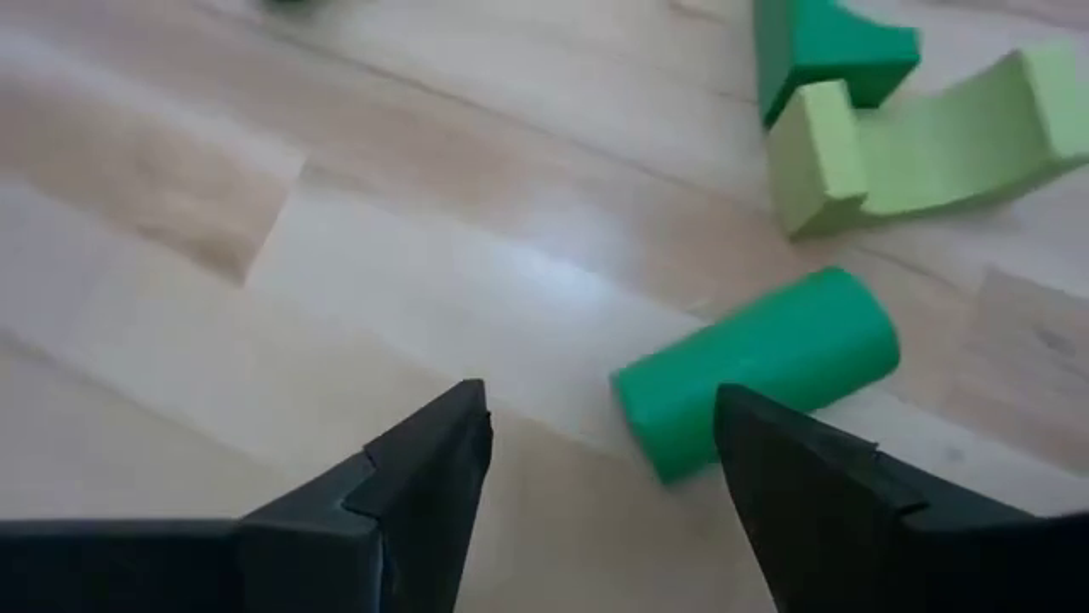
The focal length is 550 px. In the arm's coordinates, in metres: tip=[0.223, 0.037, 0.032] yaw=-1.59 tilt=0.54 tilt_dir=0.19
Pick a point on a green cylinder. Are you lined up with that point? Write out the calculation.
Green cylinder: at (803, 346)
Spot straight below the gripper: (613, 405)
Gap right in the picture: about 0.042 m
Gap up in the picture: about 0.013 m
Picture right, in the arm's axes = (cos(yaw), sin(yaw)) = (cos(-1.59), sin(-1.59)) = (-0.019, -1.000)
Picture up, in the arm's axes = (-sin(yaw), cos(yaw)) = (1.000, -0.019)
Move = gap right * picture right + gap up * picture up = 0.042 * (-0.019, -1.000) + 0.013 * (1.000, -0.019) = (0.012, -0.042) m
Goal = tip + move = (0.223, 0.037) + (0.012, -0.042) = (0.235, -0.005) m
Length of the move = sqrt(0.012^2 + (-0.042)^2) = 0.044 m
Lined up (within 0.02 m)? 0.044 >= 0.02, so no
